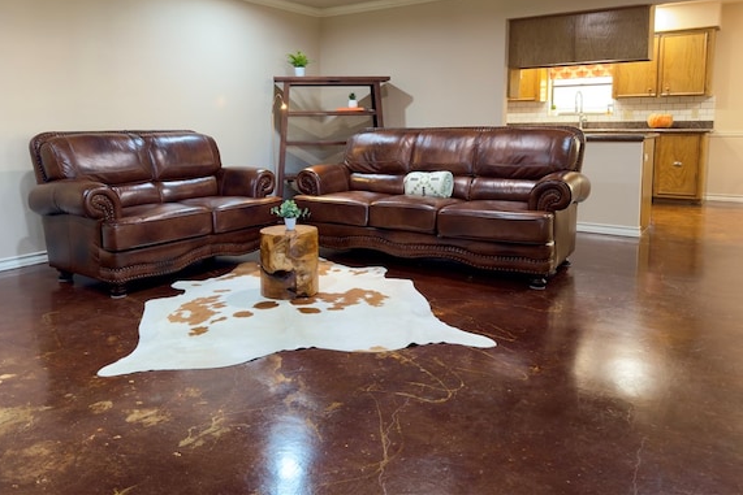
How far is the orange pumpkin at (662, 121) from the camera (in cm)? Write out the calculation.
Edges: (646, 121), (673, 121)
Physical size ≈ 35.6 cm
Size in pixels = 673 - 646 = 27 px
Focal length ≈ 530 px
Depth = focal length * physical size / size in pixels = 530 * 35.6 / 27 = 698.8 cm
